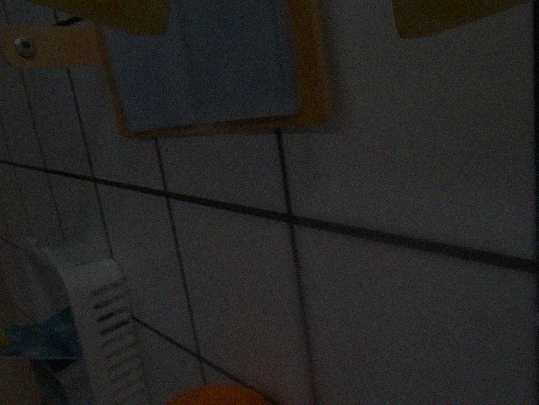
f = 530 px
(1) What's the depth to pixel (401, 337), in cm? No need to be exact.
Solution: The depth is 18 cm.
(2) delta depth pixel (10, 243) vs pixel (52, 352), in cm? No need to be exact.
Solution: Pixel (10, 243) is 27 cm farther back.
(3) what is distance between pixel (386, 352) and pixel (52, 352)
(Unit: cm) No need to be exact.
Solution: Around 25 cm, point to point.
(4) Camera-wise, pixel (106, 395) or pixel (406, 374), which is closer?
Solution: Pixel (406, 374), it seems.
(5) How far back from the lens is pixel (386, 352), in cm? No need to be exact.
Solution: Somewhere near 19 cm.
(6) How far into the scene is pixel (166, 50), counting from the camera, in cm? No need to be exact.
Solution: I'd say 23 cm.
